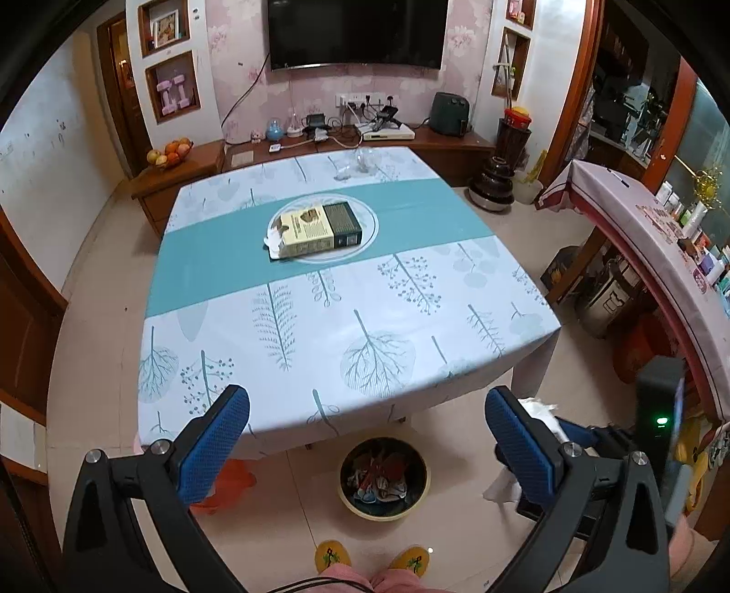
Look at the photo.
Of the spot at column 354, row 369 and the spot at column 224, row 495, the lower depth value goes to the spot at column 354, row 369.
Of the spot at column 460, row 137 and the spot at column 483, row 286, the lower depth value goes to the spot at column 483, row 286.
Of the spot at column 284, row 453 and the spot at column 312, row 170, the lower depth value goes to the spot at column 312, row 170.
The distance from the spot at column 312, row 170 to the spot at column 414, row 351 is 20.1 inches.
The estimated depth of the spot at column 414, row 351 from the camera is 14.0 inches.
